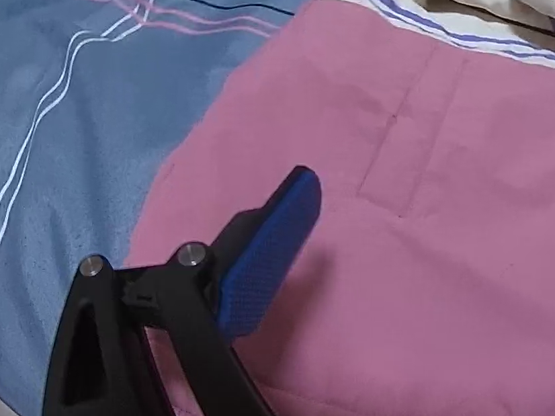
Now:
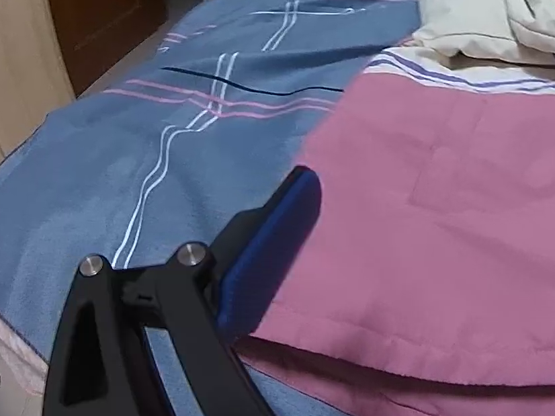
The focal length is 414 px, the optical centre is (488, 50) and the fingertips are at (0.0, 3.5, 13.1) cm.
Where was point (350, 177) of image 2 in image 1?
[278, 139]
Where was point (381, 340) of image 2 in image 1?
[308, 409]
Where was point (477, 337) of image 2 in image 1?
[433, 404]
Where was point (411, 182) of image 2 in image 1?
[362, 163]
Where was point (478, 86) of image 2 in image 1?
[457, 38]
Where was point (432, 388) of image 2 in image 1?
out of view
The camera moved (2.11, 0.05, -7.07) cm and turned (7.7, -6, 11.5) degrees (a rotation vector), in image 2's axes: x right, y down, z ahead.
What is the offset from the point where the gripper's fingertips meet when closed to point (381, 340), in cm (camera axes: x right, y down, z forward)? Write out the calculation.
Same point in image 1: (308, 409)
Lens distortion: too large to triangulate
Depth ≈ 13.7 cm
Right of the camera ≈ -4.5 cm
Down from the camera ≈ 12.1 cm
From the fingertips = (right, down, depth) − fingertips = (-4.5, 12.1, 13.7) − (0.0, 3.5, 13.1) = (-4.5, 8.6, 0.6) cm
Between the fingers? no
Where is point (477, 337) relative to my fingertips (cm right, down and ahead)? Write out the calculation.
Same point in image 1: (433, 404)
Lens distortion: too large to triangulate
Depth ≈ 15.1 cm
Right of the camera ≈ -0.5 cm
Down from the camera ≈ 12.8 cm
From the fingertips = (right, down, depth) − fingertips = (-0.5, 12.8, 15.1) − (0.0, 3.5, 13.1) = (-0.5, 9.3, 2.0) cm
Between the fingers? no
